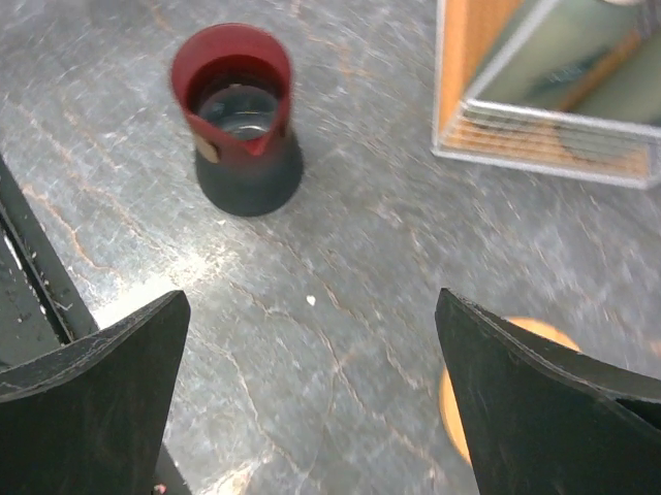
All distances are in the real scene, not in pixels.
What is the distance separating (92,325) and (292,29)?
0.320 meters

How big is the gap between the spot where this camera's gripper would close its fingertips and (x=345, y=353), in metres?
0.212

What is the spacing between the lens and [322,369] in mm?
346

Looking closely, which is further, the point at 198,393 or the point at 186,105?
the point at 198,393

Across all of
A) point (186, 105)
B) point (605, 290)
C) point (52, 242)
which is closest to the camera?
point (186, 105)

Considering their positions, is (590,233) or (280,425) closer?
(280,425)

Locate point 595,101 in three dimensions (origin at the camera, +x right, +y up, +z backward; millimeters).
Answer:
(203, 112, -345)

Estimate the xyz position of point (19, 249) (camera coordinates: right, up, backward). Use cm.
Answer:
(-25.3, -0.1, -35.0)

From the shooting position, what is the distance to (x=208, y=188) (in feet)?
1.151

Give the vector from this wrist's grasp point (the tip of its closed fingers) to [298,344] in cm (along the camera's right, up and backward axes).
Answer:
(-1.8, -5.9, -19.9)

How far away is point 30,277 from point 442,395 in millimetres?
334

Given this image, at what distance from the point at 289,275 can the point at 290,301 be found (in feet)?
0.069

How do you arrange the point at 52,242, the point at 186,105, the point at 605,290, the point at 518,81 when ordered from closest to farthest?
the point at 186,105 → the point at 518,81 → the point at 52,242 → the point at 605,290

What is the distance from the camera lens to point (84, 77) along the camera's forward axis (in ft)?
1.287

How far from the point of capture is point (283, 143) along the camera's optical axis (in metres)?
0.302

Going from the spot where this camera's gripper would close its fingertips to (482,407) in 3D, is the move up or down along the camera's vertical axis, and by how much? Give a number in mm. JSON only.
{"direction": "down", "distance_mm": 22}

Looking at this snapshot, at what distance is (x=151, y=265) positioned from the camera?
13.98 inches

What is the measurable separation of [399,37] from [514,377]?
0.409 m

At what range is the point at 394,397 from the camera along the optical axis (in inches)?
13.57

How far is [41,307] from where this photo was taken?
13.35 inches

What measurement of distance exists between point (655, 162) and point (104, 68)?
0.485 meters

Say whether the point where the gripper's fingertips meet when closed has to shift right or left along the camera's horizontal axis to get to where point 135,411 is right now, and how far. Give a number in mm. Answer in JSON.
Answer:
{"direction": "left", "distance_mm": 40}

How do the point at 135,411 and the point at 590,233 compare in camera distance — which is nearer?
the point at 135,411

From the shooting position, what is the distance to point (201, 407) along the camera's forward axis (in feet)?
1.086

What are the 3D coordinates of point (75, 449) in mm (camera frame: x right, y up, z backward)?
(-46, -37, -78)

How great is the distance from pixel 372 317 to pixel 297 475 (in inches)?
5.14

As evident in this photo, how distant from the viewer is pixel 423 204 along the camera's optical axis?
1.272 feet
